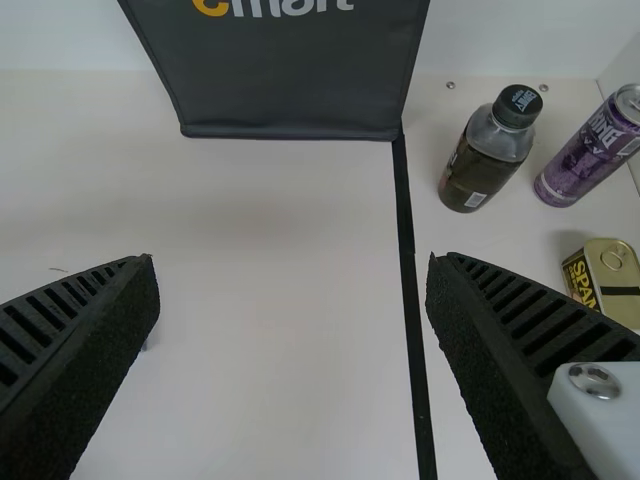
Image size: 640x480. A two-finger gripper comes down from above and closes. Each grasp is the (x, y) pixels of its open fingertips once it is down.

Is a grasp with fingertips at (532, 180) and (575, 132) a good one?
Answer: No

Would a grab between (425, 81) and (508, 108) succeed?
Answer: No

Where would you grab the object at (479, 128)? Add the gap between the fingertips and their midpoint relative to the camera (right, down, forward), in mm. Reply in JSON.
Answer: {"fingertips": [[469, 107], [547, 135]], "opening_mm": 79, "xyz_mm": [184, -117, 384]}

